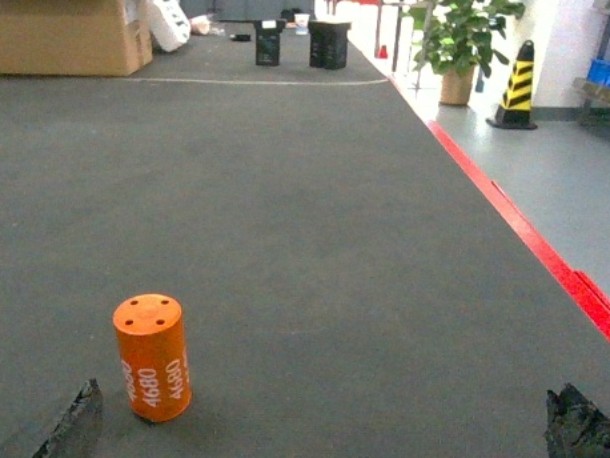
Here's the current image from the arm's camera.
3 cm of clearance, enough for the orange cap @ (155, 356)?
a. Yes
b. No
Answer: b.
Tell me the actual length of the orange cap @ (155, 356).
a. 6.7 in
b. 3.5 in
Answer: b.
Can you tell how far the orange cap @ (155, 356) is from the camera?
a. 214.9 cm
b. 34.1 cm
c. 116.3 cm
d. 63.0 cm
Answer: b.
